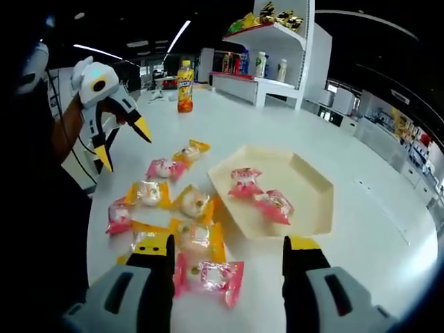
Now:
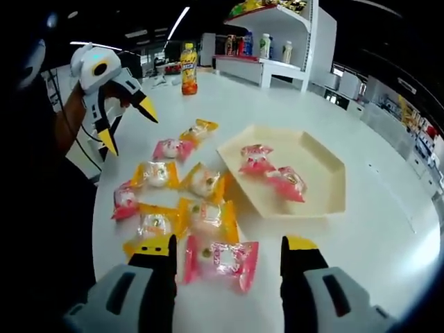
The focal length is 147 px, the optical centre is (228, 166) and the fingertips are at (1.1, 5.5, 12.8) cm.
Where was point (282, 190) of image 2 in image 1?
[268, 213]
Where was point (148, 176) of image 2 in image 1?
[142, 195]
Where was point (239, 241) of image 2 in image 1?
[225, 261]
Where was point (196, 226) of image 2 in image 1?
[186, 246]
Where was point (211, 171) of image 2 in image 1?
[201, 193]
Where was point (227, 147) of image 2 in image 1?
[217, 169]
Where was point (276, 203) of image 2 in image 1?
[262, 226]
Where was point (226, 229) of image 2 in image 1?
[214, 249]
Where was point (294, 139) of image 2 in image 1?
[284, 161]
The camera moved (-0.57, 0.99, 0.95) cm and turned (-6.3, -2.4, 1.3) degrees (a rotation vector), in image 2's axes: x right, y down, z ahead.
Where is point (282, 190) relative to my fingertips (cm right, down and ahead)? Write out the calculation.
Match in image 1: (268, 213)
Lens distortion: small
Without the rotation = (268, 213) rotated by (6.3, 2.4, -1.3) degrees = (274, 195)
Shift in x = 274 - 282 = -8 px, too small to triangulate
Depth ≈ 15.9 cm
Right of the camera ≈ 6.1 cm
Down from the camera ≈ 2.7 cm
Offset = (right, down, depth) - fingertips = (6.1, 2.7, 15.9) - (1.1, 5.5, 12.8) = (5.0, -2.8, 3.1) cm
If I closed now, would that point be between the fingertips? no
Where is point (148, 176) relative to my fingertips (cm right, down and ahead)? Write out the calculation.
Match in image 1: (142, 195)
Lens distortion: too large to triangulate
Depth ≈ 17.5 cm
Right of the camera ≈ -10.6 cm
Down from the camera ≈ 1.3 cm
Offset = (right, down, depth) - fingertips = (-10.6, 1.3, 17.5) - (1.1, 5.5, 12.8) = (-11.7, -4.2, 4.7) cm
If I closed now, would that point be between the fingertips? no
